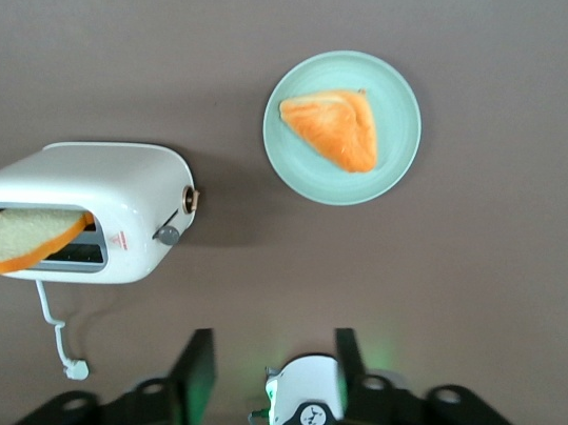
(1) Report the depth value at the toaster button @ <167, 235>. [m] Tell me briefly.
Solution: In this image, the depth of the toaster button @ <167, 235> is roughly 0.467 meters.
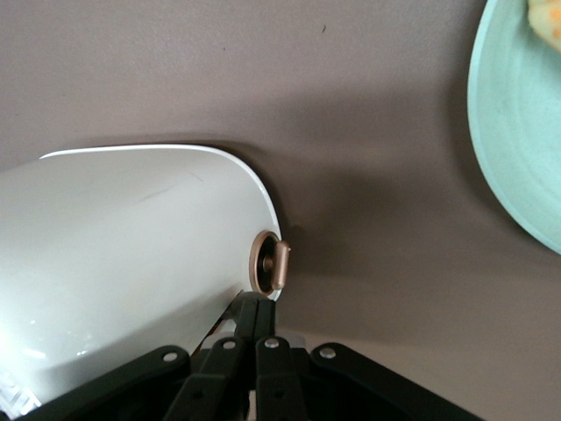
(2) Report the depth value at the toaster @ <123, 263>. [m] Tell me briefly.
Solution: In this image, the depth of the toaster @ <123, 263> is roughly 0.128 meters.
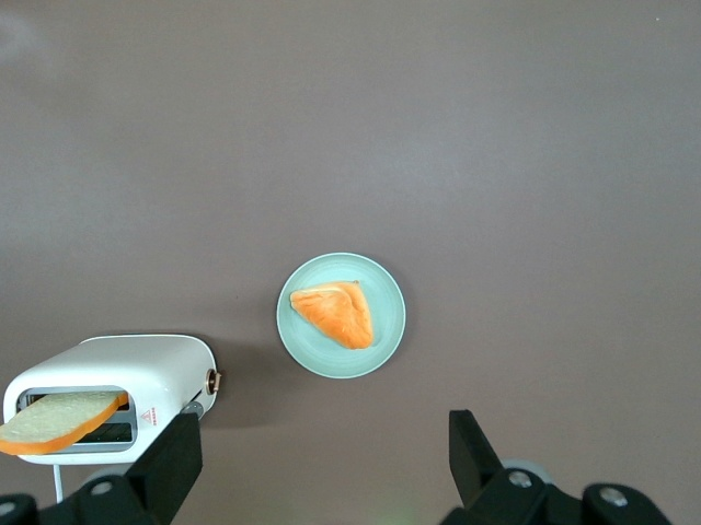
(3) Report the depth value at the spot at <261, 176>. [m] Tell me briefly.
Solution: In this image, the depth of the spot at <261, 176> is roughly 0.656 meters.
